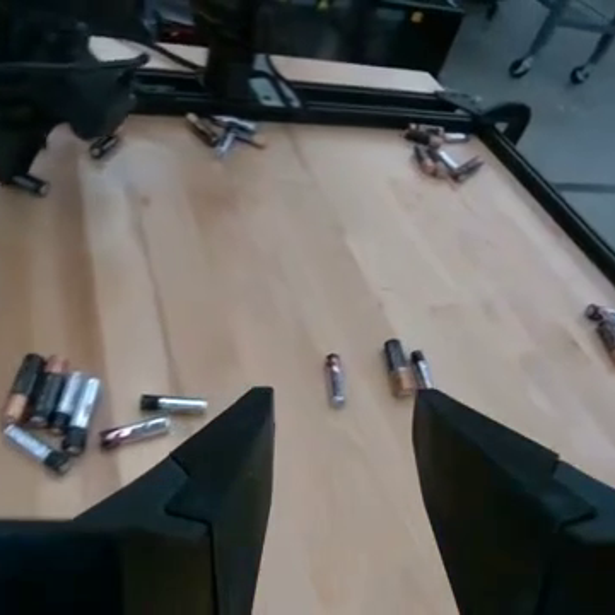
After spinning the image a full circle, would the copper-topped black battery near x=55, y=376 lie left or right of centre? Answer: left
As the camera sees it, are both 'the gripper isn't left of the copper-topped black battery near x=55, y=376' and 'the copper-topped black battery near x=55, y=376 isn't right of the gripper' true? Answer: yes
